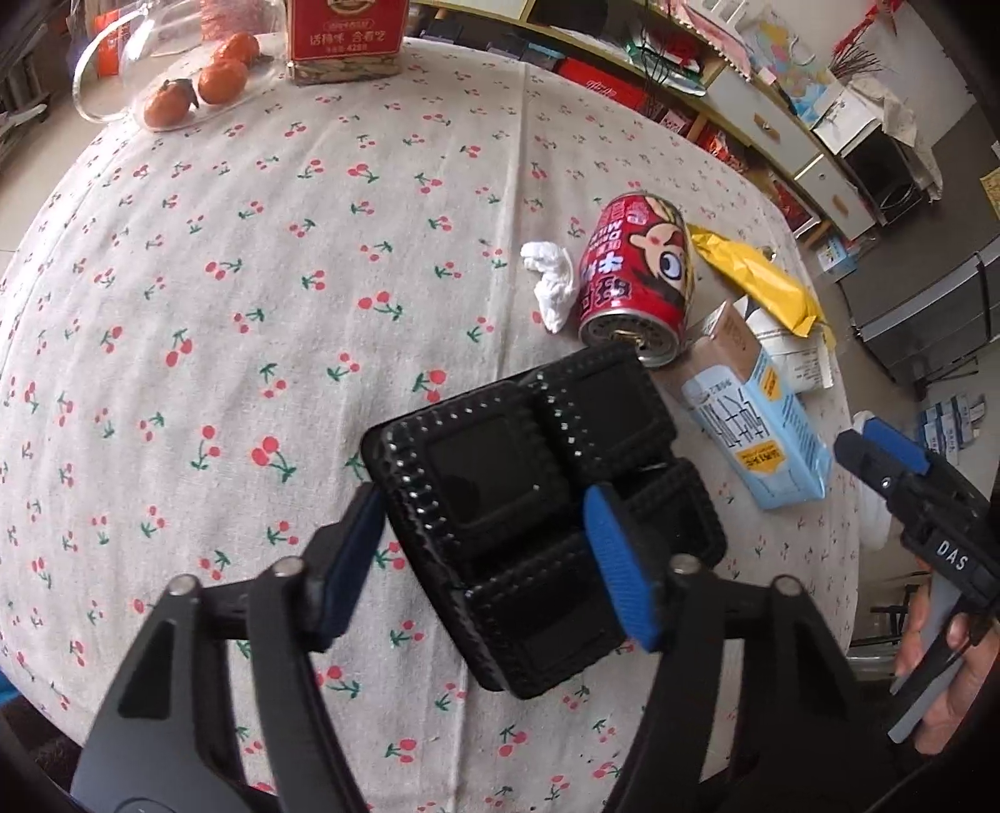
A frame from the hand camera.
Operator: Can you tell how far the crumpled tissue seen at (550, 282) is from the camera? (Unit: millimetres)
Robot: about 160 mm
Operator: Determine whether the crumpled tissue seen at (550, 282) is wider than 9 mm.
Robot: yes
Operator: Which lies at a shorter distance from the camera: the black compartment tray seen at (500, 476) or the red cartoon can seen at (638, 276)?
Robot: the black compartment tray
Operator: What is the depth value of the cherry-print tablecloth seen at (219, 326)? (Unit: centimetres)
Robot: about 13.4 cm
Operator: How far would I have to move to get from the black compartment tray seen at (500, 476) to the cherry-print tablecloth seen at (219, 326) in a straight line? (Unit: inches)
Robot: about 5.1 in
